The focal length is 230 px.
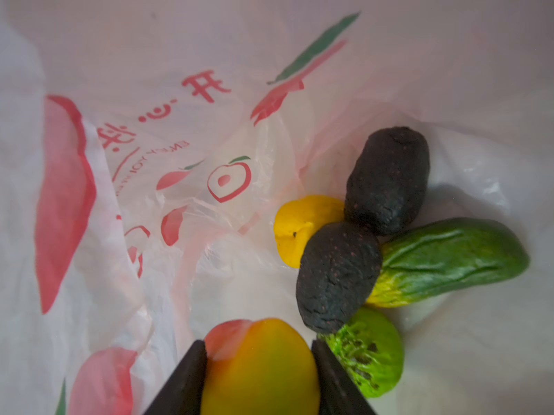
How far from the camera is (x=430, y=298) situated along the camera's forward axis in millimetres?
197

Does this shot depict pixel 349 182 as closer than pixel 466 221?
No

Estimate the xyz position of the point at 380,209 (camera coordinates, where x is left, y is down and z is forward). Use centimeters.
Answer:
(-7.9, 0.2, 18.6)

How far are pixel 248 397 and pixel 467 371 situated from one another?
0.19 m

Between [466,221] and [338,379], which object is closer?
[338,379]

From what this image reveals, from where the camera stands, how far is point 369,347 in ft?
0.59

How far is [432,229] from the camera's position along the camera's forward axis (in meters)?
0.17

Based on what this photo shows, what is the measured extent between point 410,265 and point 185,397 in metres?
0.17

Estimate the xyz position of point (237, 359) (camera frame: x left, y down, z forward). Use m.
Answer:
(0.013, 0.045, 0.071)

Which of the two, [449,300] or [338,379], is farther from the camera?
[449,300]

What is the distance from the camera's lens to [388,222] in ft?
0.61

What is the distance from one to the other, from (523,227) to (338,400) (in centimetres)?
17.0

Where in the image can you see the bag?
(162,143)

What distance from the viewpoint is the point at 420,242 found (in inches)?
6.81

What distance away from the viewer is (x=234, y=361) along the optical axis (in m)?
0.07

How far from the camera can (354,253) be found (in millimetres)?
168

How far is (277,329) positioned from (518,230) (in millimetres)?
174

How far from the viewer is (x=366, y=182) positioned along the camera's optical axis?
191 millimetres
